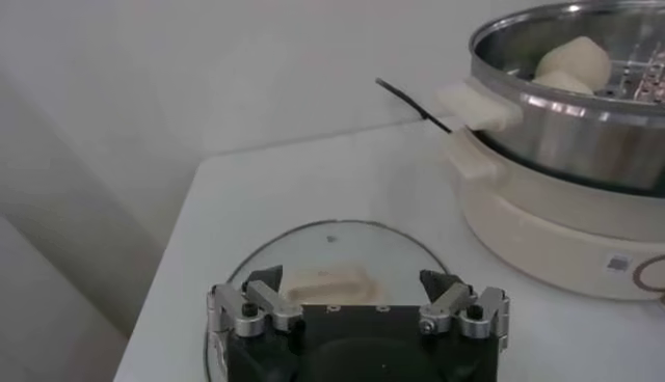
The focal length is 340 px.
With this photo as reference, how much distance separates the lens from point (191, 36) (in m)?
0.548

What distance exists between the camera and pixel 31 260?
58.2 centimetres

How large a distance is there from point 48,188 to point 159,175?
0.722 ft

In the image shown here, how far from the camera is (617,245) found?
30.2cm

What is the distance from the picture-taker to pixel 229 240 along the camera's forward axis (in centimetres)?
49.4

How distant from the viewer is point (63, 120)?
60.3 centimetres

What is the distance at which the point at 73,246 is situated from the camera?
2.514 feet

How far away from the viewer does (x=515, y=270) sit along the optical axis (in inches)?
15.48

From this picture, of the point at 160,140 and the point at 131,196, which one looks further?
the point at 131,196

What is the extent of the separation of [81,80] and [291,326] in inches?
24.89

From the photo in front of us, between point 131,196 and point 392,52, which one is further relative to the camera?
point 131,196

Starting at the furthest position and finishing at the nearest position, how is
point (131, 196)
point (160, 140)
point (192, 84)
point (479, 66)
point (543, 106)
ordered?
1. point (131, 196)
2. point (160, 140)
3. point (192, 84)
4. point (479, 66)
5. point (543, 106)

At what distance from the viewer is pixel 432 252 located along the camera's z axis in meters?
0.424

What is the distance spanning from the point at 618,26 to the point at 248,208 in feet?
1.778

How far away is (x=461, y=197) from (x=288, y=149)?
1.118ft

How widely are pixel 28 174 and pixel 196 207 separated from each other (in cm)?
38.2

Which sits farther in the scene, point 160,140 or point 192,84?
point 160,140

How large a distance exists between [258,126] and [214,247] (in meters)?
0.262

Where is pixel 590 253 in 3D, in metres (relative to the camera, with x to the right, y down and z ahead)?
(0.241, 0.057, 0.318)

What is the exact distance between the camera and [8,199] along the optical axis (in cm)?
68.0

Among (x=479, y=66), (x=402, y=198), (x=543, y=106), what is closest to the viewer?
(x=543, y=106)

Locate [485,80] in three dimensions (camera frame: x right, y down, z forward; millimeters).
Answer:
(142, -105, 319)

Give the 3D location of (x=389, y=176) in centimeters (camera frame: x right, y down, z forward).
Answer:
(8.9, -2.5, 55.5)
